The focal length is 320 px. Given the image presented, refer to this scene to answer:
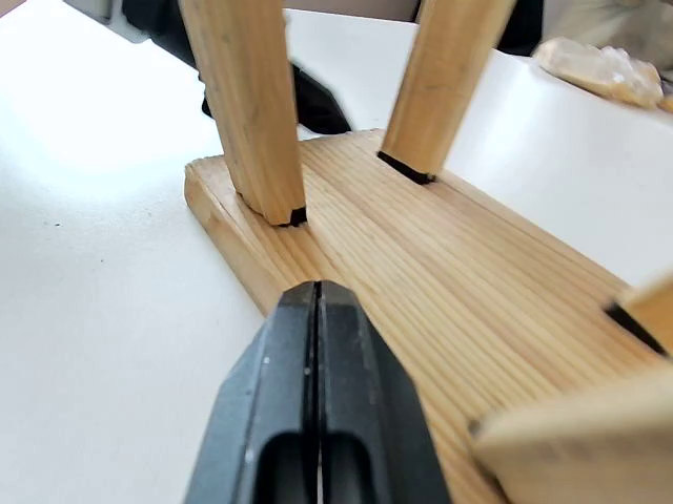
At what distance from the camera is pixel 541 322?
0.438 ft

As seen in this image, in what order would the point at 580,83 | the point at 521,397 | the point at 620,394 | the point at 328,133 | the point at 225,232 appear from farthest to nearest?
the point at 580,83
the point at 328,133
the point at 225,232
the point at 521,397
the point at 620,394

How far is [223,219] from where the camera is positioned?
0.494ft

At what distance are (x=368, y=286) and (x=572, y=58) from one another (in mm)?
641

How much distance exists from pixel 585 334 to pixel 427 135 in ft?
0.412

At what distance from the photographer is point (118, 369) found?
0.373 ft

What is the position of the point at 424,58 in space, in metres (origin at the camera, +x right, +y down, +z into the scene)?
(0.050, -0.110, 0.166)

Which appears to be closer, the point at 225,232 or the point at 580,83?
the point at 225,232

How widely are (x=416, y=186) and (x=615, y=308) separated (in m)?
0.112

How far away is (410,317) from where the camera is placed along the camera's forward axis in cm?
12.5

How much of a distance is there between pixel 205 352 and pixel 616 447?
125 millimetres

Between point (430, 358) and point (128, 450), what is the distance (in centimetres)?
10.1

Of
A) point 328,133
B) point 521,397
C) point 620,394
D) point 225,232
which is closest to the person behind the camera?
point 620,394

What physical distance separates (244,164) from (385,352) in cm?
10.9

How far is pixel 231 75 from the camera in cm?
12.2

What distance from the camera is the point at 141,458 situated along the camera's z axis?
0.315 ft

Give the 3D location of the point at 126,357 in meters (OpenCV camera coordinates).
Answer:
(-0.074, 0.032, 0.117)

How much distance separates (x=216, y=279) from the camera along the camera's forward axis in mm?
149

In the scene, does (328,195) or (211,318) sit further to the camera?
(328,195)

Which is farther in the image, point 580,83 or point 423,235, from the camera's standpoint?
point 580,83

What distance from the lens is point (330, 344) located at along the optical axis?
67mm

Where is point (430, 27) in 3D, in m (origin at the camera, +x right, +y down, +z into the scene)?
(0.050, -0.120, 0.157)

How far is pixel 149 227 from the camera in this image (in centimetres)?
16.5
